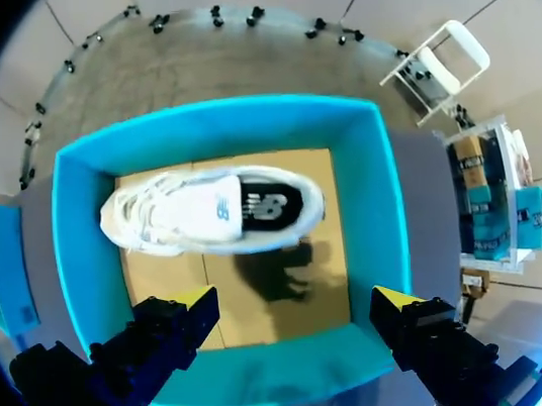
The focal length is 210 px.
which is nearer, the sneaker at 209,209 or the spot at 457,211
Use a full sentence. Of the sneaker at 209,209 and the spot at 457,211, the camera is closer to the sneaker at 209,209.
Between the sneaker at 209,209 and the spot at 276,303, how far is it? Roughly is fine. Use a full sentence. The distance from the spot at 276,303 to the sneaker at 209,209 is 7 in.
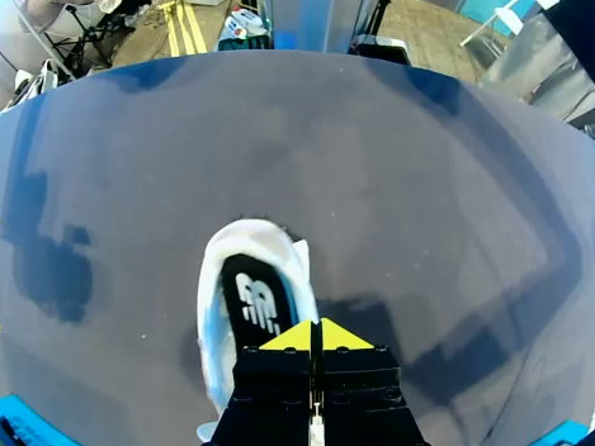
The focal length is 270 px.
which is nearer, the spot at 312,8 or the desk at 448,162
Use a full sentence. Of the spot at 312,8 and the desk at 448,162, the camera is closer to the desk at 448,162.
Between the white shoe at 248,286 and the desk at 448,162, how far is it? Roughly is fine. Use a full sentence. The distance from the desk at 448,162 to the white shoe at 248,286 is 11 in.
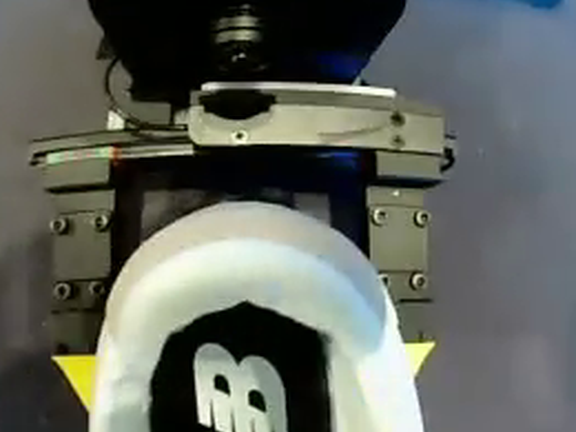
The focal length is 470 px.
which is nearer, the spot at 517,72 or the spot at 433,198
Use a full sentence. Of the spot at 517,72 and the spot at 433,198, the camera is closer to the spot at 433,198.
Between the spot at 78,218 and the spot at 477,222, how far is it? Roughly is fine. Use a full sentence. The distance from the spot at 477,222 to the spot at 78,218 is 7 in.
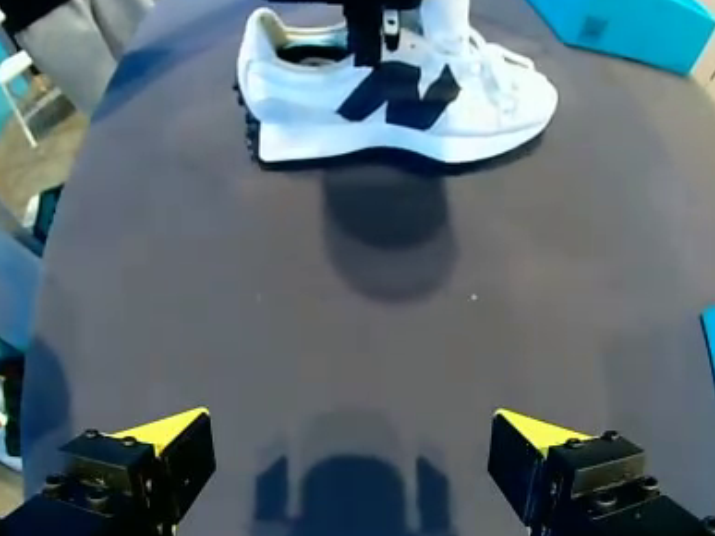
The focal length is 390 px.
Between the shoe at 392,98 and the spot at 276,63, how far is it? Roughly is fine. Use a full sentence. The distance from the spot at 276,63 to the shoe at 392,98 is 4 in.
